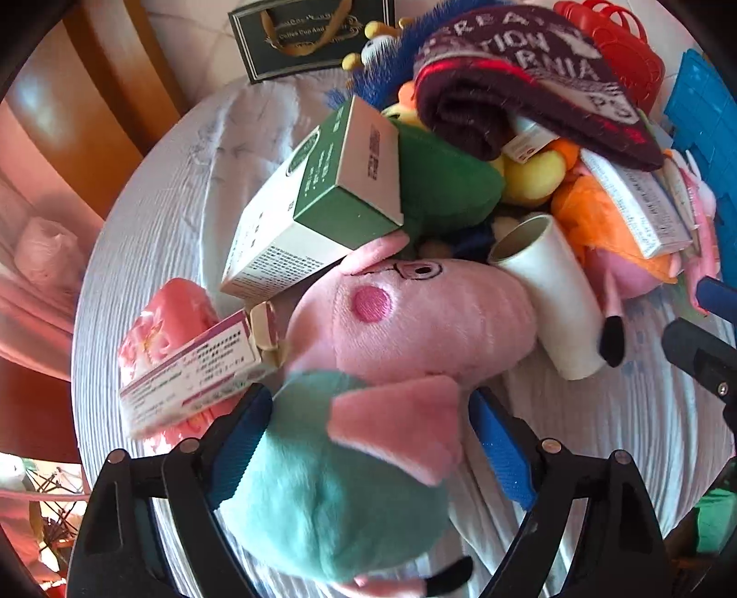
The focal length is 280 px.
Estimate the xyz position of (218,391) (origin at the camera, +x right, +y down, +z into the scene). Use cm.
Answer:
(-6.6, 3.5, 11.0)

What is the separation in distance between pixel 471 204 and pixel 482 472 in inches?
6.19

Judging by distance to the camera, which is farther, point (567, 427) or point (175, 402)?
point (567, 427)

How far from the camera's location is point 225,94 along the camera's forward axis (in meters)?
0.376

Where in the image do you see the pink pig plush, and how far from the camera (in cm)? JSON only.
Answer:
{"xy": [405, 318], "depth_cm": 11.1}

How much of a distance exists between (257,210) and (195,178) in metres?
0.209

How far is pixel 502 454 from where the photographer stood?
77 millimetres

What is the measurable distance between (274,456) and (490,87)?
0.174 m

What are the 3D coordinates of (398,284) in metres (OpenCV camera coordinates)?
(0.013, -0.011, 0.118)

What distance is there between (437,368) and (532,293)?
2.66 inches

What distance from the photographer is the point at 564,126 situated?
0.284 feet

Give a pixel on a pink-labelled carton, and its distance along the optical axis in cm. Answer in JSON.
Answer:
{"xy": [189, 373], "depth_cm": 10.8}

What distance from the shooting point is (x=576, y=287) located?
0.122 meters

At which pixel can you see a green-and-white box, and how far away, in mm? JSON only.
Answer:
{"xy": [323, 203], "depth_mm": 101}

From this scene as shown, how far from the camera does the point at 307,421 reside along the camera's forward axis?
0.315 feet

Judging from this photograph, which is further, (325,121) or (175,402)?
(325,121)

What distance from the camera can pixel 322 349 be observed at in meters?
0.115

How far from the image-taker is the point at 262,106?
0.326 m

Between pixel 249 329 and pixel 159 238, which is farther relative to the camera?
pixel 159 238

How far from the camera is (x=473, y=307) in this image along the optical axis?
0.369 ft
